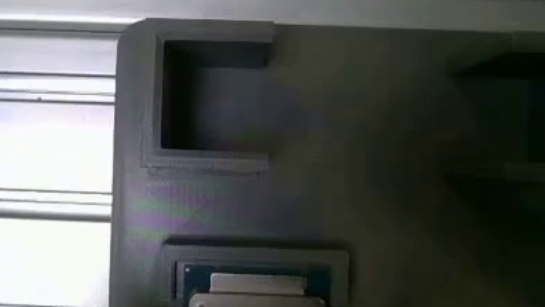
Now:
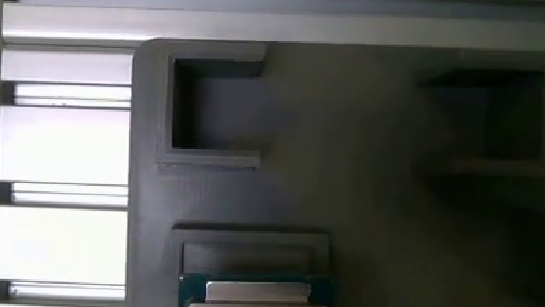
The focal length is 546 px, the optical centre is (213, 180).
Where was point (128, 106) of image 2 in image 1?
[113, 100]
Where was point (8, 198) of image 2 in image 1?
out of view
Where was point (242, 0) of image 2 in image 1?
out of view
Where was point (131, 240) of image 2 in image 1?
[115, 256]
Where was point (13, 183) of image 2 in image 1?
out of view
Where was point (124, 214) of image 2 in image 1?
[108, 226]
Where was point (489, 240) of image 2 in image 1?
[535, 258]
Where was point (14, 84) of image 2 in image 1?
out of view
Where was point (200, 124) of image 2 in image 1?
[197, 122]
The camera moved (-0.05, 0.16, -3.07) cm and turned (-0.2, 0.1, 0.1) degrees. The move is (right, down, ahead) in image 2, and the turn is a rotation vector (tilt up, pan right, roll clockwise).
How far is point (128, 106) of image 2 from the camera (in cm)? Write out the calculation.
Same point in image 1: (113, 100)
Lens distortion: small
Corrected for the turn = (113, 100) rotated by (0.2, -0.1, -0.1) degrees = (112, 98)
Parallax in x = 112 - 128 = -16 px
Pixels from centre = 112 - 213 = -101 px
Depth = (focal length · move right - pixels from centre · move ahead) / parallax = (546 · (-0.05) - (-101) · (-3.07)) / (-16) = (-27.3 - 310.07) / (-16) = -337.37 / (-16) = 21.1 cm
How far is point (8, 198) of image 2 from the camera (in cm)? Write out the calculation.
Same point in image 1: out of view, so can't triangulate
Depth ≈ 21.7 cm
